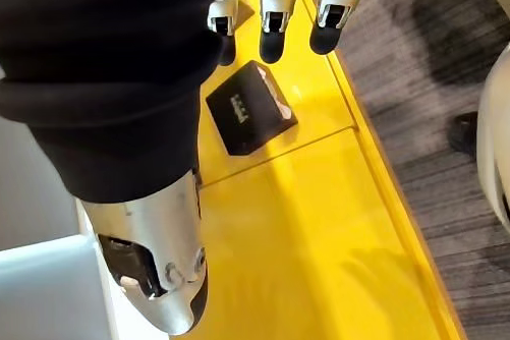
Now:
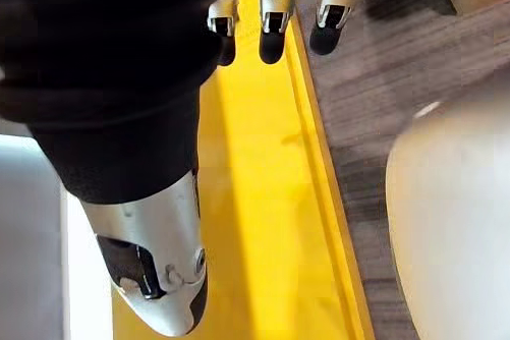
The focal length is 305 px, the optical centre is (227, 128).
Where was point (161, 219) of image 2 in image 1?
on the gripper
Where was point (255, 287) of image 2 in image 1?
out of view
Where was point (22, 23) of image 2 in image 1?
on the gripper
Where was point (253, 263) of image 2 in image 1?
out of view
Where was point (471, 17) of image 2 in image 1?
out of view
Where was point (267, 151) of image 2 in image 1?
[366, 287]
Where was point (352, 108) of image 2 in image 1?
[433, 185]
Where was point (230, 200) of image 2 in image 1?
out of view
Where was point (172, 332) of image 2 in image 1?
on the gripper
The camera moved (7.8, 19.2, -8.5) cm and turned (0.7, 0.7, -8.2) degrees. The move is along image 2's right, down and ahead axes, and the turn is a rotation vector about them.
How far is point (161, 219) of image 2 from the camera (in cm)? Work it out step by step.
Same point in image 1: it moves with the camera, so can't triangulate
Depth ≈ 6.1 cm
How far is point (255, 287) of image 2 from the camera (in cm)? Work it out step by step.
Same point in image 1: out of view, so can't triangulate
Depth ≈ 44.5 cm
